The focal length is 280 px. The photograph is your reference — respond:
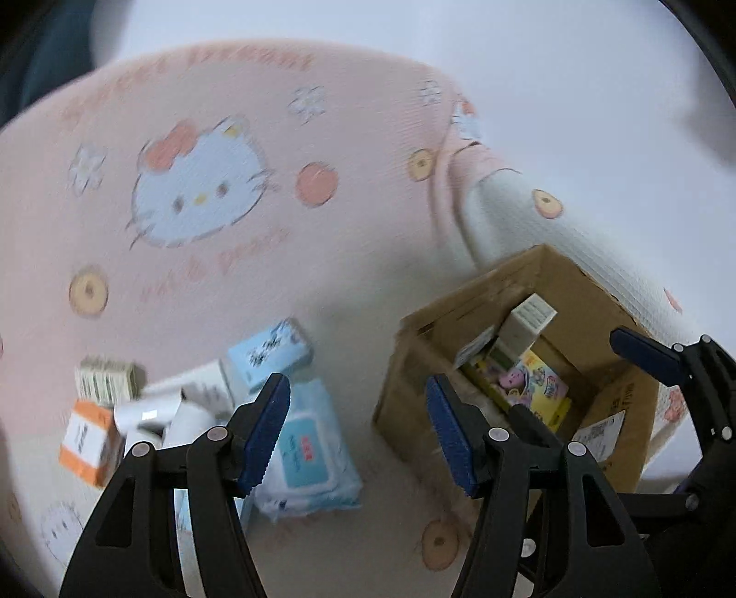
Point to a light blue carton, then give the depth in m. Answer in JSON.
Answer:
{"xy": [270, 352], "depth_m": 0.350}

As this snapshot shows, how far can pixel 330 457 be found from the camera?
26.1 centimetres

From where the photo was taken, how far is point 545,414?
0.337 metres

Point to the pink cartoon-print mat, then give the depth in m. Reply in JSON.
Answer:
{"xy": [193, 192], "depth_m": 0.293}

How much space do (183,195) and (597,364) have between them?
62.2 centimetres

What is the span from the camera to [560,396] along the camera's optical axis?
0.353 meters

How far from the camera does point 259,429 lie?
7.9 cm

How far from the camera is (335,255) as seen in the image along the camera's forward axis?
450 mm

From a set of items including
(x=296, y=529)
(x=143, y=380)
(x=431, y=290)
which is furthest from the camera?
(x=431, y=290)

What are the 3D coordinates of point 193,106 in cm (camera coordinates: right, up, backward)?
(-21.7, 25.0, -24.4)

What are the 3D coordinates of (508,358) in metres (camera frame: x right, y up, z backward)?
(0.205, -0.078, -0.358)

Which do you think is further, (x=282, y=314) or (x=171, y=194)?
(x=282, y=314)

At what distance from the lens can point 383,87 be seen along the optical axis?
39.0cm

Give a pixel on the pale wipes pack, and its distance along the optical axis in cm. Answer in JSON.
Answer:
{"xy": [306, 453], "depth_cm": 26.1}

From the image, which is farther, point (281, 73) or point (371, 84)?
point (371, 84)

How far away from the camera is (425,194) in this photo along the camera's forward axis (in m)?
0.512

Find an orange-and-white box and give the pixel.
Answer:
(85, 436)

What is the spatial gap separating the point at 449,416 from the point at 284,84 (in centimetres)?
43.5

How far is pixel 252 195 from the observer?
1.129 feet

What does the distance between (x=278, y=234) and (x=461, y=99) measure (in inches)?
18.52

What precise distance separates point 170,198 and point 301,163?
0.194 meters
